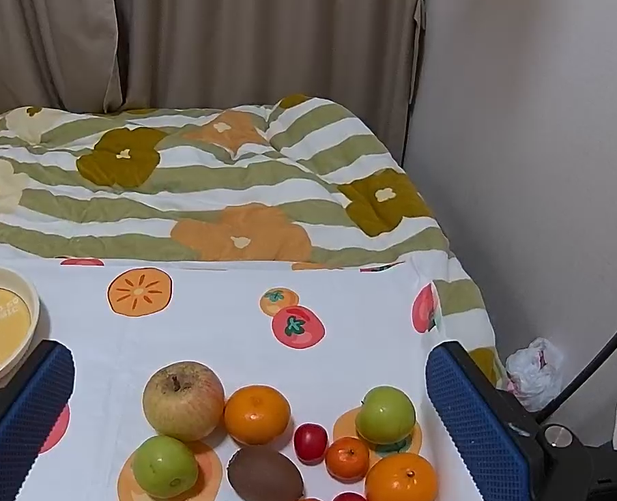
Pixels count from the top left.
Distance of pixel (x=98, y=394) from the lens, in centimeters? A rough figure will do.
35 cm
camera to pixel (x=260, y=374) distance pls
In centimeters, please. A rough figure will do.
41 cm
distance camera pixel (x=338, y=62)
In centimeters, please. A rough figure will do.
138 cm
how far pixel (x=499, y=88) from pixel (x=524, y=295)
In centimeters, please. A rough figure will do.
50 cm
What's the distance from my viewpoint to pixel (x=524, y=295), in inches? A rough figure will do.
35 in
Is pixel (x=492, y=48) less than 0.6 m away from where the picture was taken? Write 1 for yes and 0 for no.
0
